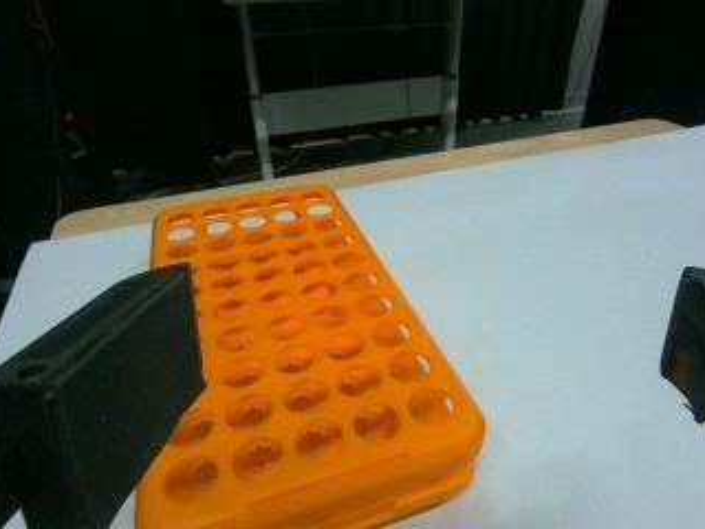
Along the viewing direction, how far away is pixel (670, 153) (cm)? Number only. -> 52.3
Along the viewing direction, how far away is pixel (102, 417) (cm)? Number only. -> 6.6
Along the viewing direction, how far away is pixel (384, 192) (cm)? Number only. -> 46.2
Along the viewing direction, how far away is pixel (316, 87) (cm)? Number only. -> 193.6
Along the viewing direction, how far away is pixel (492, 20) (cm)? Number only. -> 220.1
